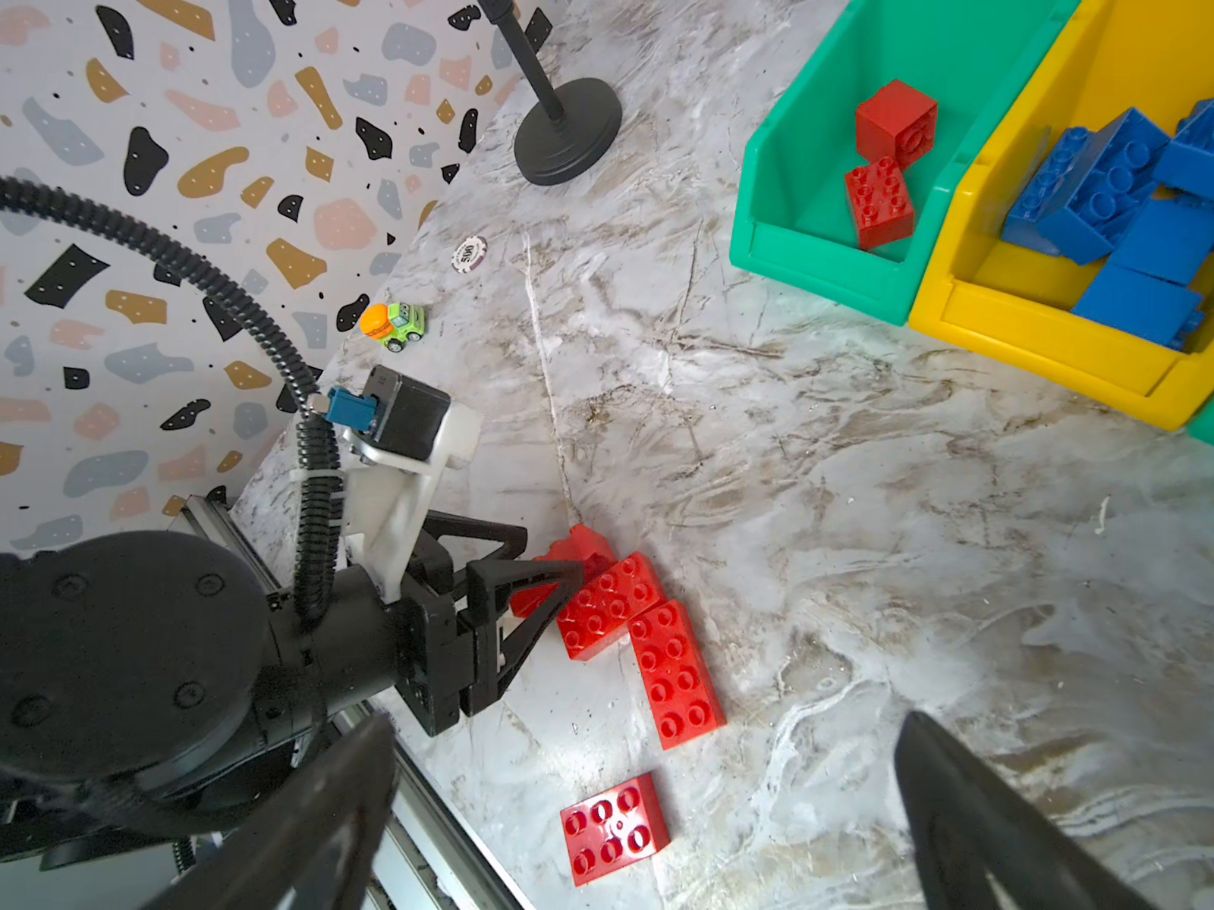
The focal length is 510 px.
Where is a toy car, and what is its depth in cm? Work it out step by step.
Pixel: (394, 325)
Opposite edges: (360, 327), (427, 327)
Size in the image = 427 - 360 = 67 px
Physical size: about 5.9 cm
Depth = focal length * physical size / size in the image = 510 * 5.9 / 67 = 44.9 cm
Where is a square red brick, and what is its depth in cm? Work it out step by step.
Pixel: (611, 827)
Opposite edges: (567, 849), (660, 810)
Size in the image = sqrt((660 - 567)^2 + (849 - 810)^2) = 101 px
Physical size: about 5.2 cm
Depth = focal length * physical size / size in the image = 510 * 5.2 / 101 = 26.3 cm
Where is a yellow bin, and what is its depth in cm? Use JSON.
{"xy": [1047, 346], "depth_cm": 23.8}
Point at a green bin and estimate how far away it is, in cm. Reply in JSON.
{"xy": [821, 271], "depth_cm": 30.0}
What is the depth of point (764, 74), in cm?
43.3
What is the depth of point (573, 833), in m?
0.259
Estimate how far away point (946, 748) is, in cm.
8.1
